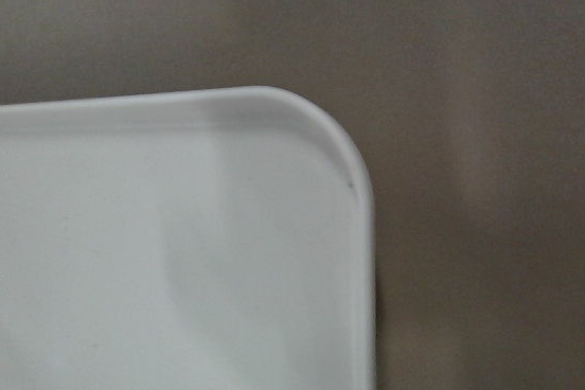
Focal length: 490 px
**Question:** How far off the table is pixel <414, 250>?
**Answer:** Relative to the table, the height of pixel <414, 250> is 0.0 inches.

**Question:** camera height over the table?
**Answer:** The camera is 7.6 inches above the table.

